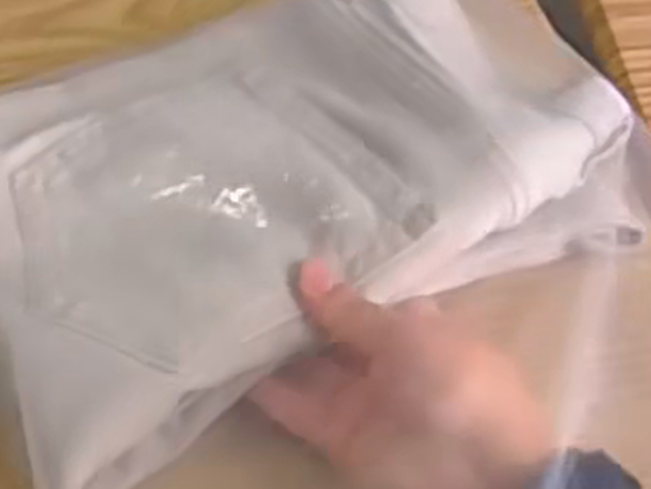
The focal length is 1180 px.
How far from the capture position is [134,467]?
46.6 centimetres

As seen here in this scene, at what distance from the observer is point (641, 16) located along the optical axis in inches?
24.66

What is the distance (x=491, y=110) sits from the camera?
49.0cm

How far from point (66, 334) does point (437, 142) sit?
0.547 ft

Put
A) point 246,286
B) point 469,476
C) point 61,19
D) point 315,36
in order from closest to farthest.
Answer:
point 469,476
point 246,286
point 315,36
point 61,19

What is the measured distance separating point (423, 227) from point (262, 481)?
4.73 inches

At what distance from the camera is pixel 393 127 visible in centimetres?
49.5

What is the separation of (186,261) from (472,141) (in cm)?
12.5

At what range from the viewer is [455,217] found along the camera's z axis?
1.547 ft

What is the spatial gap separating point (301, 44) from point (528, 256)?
14.3 centimetres

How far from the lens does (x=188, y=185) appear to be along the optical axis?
0.489m

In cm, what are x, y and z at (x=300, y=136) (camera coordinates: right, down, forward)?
(-1.1, -4.6, 50.1)

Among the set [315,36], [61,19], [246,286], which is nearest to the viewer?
[246,286]

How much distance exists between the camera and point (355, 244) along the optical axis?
46.6 centimetres

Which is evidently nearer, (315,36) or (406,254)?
(406,254)

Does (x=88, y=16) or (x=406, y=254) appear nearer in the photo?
(x=406, y=254)

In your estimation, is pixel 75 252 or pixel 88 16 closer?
pixel 75 252

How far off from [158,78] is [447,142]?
0.482 feet

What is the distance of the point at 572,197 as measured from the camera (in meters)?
0.508

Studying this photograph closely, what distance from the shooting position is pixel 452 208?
470mm

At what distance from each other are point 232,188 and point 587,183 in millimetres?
153

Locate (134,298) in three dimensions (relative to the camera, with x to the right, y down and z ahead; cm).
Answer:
(-7.5, 2.1, 46.0)

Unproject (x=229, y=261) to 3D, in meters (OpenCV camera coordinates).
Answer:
(-0.038, 0.007, 0.469)
